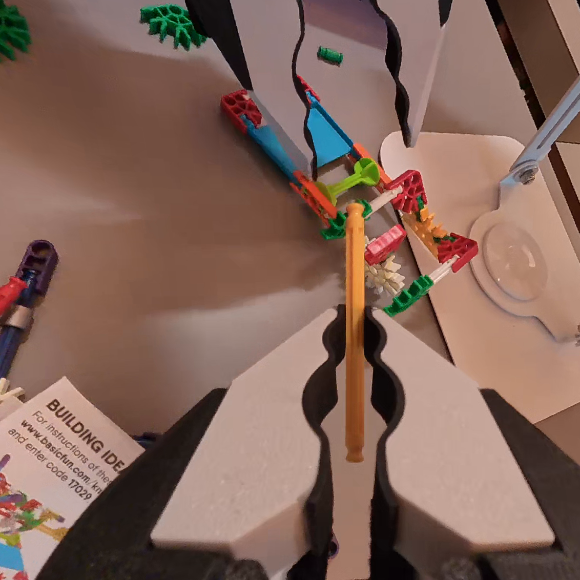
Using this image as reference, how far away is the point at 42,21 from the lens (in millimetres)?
258

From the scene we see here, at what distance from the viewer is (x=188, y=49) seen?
0.28m

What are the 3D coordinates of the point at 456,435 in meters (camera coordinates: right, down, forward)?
(0.034, 0.029, 0.075)

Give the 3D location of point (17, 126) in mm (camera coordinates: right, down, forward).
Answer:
(-122, -72, 231)

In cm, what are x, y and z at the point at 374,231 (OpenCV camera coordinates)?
(5.9, -3.6, 27.2)

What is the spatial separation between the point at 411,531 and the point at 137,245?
19.5cm

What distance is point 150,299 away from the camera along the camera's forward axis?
0.701ft

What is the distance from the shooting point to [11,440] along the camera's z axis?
0.485 feet

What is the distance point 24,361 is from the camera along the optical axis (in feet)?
0.62

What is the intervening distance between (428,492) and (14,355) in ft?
0.59

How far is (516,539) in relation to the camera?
0.05 m

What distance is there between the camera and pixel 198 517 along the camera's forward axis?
6.5 cm

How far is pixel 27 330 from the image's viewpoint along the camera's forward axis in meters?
0.19

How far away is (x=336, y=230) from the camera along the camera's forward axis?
0.24m
